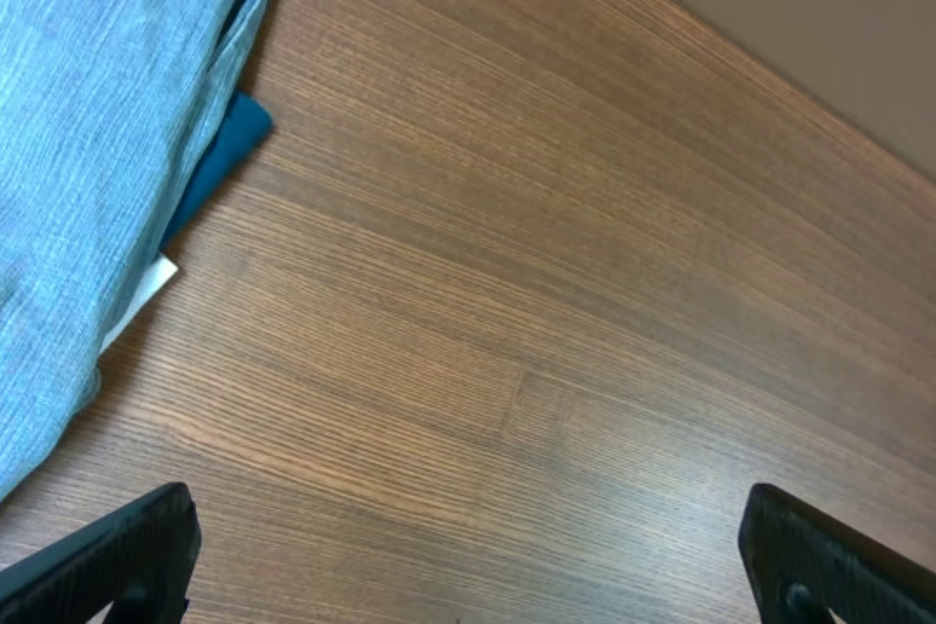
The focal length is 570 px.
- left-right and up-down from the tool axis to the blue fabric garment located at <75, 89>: left: 0.173 m and up: 0.054 m
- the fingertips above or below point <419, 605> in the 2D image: above
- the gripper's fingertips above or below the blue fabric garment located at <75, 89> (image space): below
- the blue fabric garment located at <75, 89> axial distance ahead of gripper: 0.188 m
